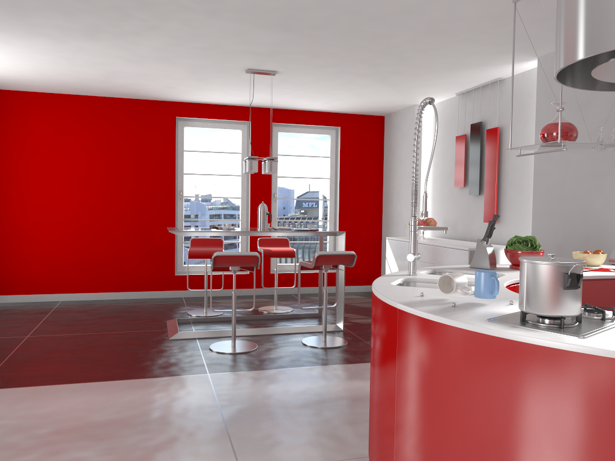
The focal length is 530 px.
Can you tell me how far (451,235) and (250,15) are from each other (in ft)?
12.4

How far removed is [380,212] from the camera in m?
7.91

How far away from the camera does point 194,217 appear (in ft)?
23.9

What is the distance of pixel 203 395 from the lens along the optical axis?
3466 millimetres

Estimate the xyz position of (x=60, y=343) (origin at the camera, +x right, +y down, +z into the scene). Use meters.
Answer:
(-2.18, 1.00, 4.71)

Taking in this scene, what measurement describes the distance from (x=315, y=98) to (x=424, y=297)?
4927 mm

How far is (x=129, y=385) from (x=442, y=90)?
15.0ft

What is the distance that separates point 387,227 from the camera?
7.76 m

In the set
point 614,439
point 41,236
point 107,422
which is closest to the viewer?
point 614,439

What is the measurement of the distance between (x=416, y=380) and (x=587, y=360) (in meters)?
0.62

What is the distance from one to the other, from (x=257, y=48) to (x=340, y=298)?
250 cm

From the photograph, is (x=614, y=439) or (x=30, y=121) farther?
(x=30, y=121)

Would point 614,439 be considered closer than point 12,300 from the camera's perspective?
Yes

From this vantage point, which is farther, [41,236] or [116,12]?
[41,236]

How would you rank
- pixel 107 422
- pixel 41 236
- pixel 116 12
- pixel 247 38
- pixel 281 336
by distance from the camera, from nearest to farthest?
pixel 107 422 < pixel 116 12 < pixel 247 38 < pixel 281 336 < pixel 41 236

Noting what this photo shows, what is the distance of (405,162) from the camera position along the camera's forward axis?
23.7 feet

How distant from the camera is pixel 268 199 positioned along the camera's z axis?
7424 mm

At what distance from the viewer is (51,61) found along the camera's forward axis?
5138 mm

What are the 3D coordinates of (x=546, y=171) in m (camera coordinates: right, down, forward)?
(2.07, -0.51, 4.63)

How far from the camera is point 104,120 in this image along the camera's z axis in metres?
6.79

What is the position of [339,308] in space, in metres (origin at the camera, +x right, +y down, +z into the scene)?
(0.32, 0.79, 5.37)

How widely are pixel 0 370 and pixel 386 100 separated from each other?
5065mm

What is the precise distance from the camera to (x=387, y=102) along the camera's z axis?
6878 millimetres
